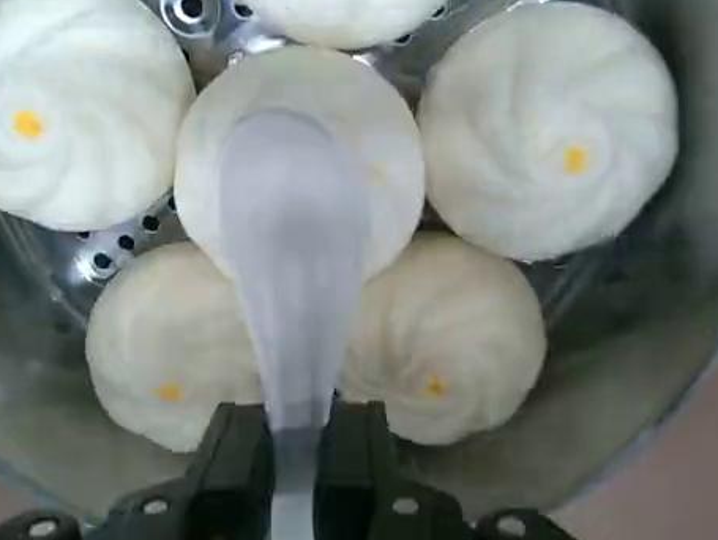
range to the white spoon at <292, 269> (inches): 5.6
nearer the camera, the point at <14, 422> or the point at <280, 452>: point at <280, 452>
the point at <48, 356> depth (inches): 9.0
line length the point at <48, 356> to the white spoon at <292, 269> (inches): 5.4
depth at the point at <38, 92> (inches): 6.3
the point at <108, 27> depth (inches): 6.6
